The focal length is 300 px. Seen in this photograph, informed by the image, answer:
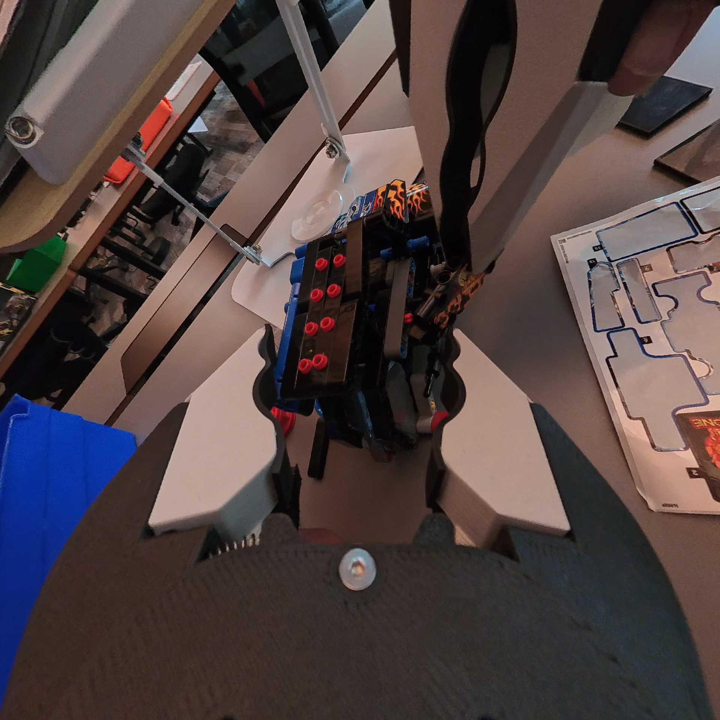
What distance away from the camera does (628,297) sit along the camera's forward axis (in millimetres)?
146

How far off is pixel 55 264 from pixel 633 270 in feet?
6.42

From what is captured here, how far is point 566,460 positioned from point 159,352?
0.44 meters

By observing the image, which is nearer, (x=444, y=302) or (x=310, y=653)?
(x=310, y=653)

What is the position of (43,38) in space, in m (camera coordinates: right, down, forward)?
(-0.140, -0.142, 0.133)

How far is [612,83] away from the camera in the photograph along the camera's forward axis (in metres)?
0.08

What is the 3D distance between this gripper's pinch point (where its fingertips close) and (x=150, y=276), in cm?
325.4

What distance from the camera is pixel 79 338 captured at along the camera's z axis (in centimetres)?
143.8

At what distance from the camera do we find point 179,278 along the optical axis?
449mm

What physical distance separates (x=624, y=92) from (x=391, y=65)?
1.295 feet

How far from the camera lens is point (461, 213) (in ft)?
0.40

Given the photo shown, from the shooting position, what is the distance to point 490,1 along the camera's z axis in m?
0.09

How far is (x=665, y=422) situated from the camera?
12.2 cm

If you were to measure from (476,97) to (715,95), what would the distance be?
16.4 cm

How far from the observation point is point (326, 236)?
0.458 feet

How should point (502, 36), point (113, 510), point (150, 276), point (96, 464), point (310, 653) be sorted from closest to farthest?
1. point (310, 653)
2. point (113, 510)
3. point (502, 36)
4. point (96, 464)
5. point (150, 276)

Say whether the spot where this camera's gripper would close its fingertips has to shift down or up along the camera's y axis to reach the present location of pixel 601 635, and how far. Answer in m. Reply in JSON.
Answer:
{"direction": "down", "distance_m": 0.057}

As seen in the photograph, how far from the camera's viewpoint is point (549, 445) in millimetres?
75

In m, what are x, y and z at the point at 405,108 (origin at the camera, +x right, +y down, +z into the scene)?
(0.047, -0.256, 0.308)

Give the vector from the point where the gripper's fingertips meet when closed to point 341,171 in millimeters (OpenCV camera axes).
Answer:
(-19, -178, 159)

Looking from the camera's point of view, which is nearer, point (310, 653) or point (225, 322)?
point (310, 653)

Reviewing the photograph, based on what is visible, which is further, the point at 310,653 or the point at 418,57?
the point at 418,57

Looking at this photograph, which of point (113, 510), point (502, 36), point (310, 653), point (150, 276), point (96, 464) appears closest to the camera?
point (310, 653)

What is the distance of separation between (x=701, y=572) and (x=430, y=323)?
12.8cm

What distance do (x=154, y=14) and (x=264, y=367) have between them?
0.18 meters

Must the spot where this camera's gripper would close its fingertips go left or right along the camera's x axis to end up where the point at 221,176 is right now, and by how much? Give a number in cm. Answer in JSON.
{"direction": "left", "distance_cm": 128.8}

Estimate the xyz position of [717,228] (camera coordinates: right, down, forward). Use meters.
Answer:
(0.161, -0.059, 0.136)
